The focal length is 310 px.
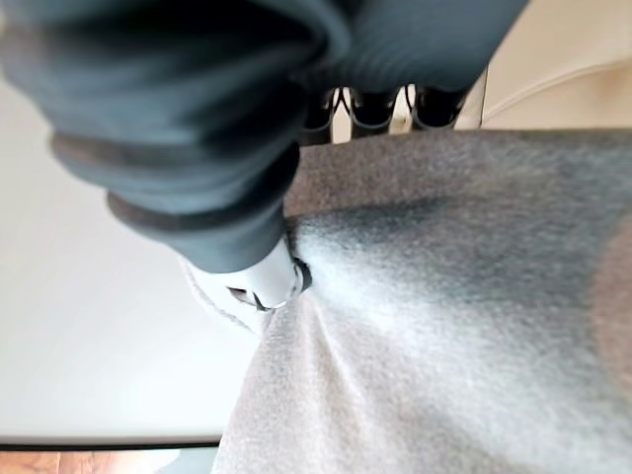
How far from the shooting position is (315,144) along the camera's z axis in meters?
0.122

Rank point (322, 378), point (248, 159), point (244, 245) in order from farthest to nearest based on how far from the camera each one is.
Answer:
point (322, 378)
point (244, 245)
point (248, 159)

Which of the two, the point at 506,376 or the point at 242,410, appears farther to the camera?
the point at 242,410

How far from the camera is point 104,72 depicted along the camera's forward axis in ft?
0.122

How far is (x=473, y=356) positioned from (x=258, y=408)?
0.259 ft

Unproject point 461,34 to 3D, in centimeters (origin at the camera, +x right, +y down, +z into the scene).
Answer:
(3.2, -4.4, 6.3)

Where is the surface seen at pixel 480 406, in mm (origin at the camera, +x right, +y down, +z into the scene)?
(42, 36, 74)

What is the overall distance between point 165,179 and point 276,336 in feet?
0.289

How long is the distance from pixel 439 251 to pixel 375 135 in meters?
0.049

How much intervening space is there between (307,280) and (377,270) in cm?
2.7

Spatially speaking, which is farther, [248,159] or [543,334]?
[543,334]

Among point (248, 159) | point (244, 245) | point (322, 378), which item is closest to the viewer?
point (248, 159)

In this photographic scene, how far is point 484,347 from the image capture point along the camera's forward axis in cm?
7.6

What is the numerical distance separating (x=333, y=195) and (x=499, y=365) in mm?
69

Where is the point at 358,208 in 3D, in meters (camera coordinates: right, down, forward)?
(0.020, -0.015, 0.107)

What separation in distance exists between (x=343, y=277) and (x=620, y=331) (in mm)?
69

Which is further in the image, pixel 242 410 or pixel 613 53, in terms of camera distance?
pixel 613 53

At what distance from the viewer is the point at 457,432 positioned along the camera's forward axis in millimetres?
77

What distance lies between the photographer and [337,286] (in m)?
0.110

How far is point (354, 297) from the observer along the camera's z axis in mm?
107

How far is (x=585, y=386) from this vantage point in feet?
0.211

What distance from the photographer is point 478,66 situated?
0.283 ft

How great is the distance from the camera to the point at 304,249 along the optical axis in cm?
11.0
